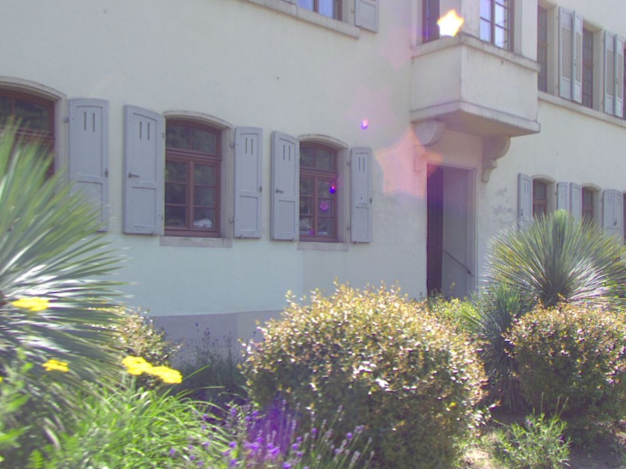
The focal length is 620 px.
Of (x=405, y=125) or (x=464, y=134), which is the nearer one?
(x=405, y=125)

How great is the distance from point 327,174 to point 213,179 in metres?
2.00

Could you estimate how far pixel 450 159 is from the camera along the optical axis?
37.5 ft

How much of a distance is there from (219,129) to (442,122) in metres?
4.07

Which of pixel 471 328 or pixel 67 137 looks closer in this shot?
pixel 471 328

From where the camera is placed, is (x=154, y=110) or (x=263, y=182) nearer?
(x=154, y=110)

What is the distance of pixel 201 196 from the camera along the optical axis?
889cm

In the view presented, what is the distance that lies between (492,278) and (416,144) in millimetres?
5476

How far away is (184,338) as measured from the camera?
773 cm

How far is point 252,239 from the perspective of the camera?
8.47 metres

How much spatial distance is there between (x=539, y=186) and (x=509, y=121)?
3.83 meters

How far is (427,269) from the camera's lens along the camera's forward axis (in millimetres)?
10952

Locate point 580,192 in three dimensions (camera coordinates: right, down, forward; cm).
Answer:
(612, -91, 1446)

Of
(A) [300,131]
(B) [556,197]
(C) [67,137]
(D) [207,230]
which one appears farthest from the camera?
(B) [556,197]

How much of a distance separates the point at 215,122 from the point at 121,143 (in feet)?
4.63

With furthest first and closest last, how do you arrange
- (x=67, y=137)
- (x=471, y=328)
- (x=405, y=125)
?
(x=405, y=125) > (x=67, y=137) > (x=471, y=328)

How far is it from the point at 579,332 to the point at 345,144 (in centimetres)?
598

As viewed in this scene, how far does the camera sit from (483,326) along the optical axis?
525cm

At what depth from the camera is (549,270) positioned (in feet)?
18.6

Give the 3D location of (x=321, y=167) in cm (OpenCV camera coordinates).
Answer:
(12, -98, 954)

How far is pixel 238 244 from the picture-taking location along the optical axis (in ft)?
27.3

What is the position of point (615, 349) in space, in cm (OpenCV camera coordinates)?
(370, 136, 769)

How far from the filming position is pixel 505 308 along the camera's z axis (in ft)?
17.7
